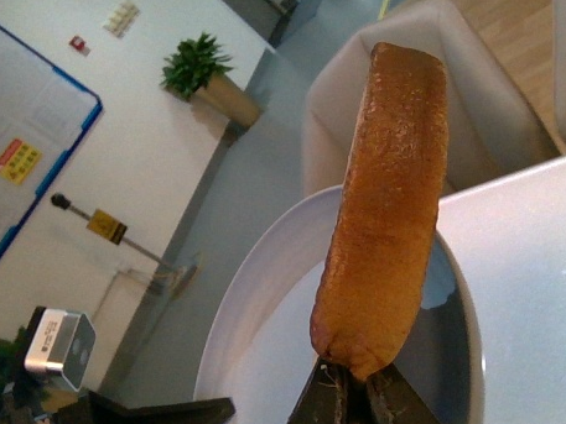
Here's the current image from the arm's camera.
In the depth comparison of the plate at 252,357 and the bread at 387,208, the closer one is the bread.
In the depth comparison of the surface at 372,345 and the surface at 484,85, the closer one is the surface at 372,345.
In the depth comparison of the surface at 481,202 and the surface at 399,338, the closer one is the surface at 399,338.
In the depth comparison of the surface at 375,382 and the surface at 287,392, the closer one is the surface at 375,382.
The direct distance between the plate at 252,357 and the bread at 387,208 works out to 0.215 metres.
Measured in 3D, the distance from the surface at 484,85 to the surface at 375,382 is 0.690 metres.
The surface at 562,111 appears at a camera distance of 0.586 metres.
